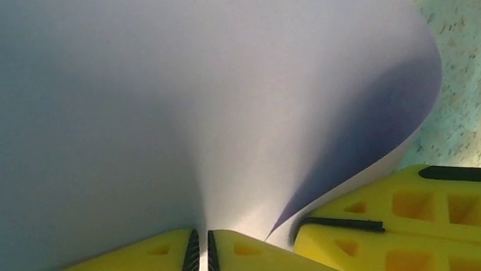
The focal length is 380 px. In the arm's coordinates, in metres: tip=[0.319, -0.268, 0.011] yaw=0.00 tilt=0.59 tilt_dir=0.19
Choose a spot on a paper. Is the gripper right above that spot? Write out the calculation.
Paper: pixel (127, 58)
Spot straight below the gripper: (198, 245)
Gap right in the picture ≈ -0.015 m
Gap up in the picture ≈ 0.049 m
Picture right, in the arm's axes = (cos(yaw), sin(yaw)) = (cos(0.00), sin(0.00)) = (1.000, 0.000)
Picture up, in the arm's axes = (-sin(yaw), cos(yaw)) = (0.000, 1.000)
Move = gap right × picture right + gap up × picture up = -0.015 × (1.000, 0.000) + 0.049 × (0.000, 1.000) = (-0.015, 0.049) m
Goal = tip + move = (0.319, -0.268) + (-0.015, 0.049) = (0.304, -0.219) m
Length of the move = √((-0.015)² + 0.049²) = 0.051 m
Lined up (within 0.02 m)? 0.051 ≥ 0.02, so no
